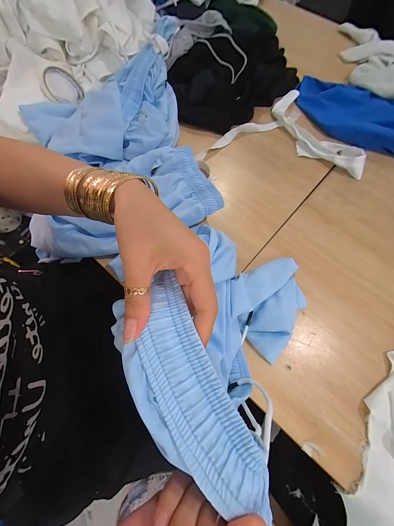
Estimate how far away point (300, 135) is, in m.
0.513
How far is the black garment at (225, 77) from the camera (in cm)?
56.4
